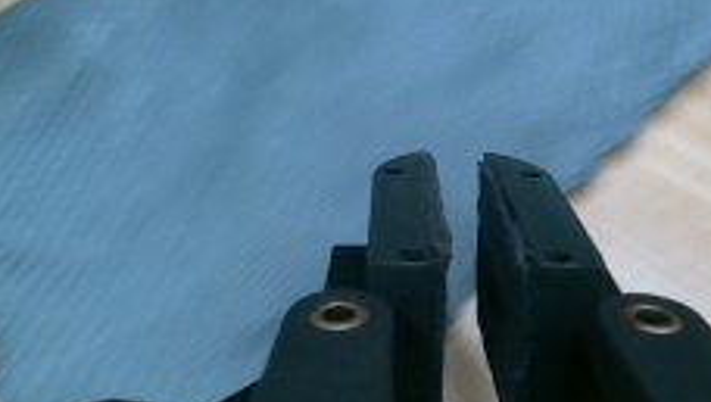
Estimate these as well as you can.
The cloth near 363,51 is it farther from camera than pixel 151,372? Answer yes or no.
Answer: Yes.
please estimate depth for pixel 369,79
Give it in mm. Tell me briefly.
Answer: Pixel 369,79 sits 151 mm from the camera.
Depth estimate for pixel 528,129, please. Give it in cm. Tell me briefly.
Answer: In camera coordinates, pixel 528,129 has a depth of 14.2 cm.
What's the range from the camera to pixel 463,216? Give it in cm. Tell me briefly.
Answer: The range from the camera to pixel 463,216 is 12.1 cm.
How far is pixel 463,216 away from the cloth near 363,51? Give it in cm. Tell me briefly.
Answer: The real-world distance between pixel 463,216 and the cloth near 363,51 is approximately 5.4 cm.
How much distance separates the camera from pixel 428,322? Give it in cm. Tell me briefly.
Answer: Measured from the camera, pixel 428,322 is 7.4 cm away.
